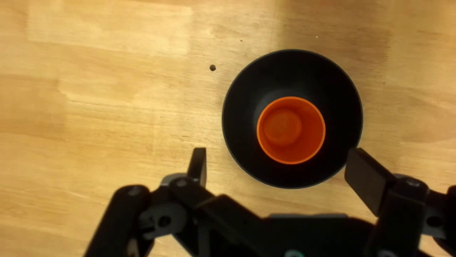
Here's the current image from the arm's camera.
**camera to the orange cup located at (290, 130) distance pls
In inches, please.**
15.2in.

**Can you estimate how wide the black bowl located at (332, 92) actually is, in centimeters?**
17.4cm.

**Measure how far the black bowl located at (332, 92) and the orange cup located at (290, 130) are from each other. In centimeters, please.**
7.9cm.

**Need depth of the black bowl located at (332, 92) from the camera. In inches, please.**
14.0in.

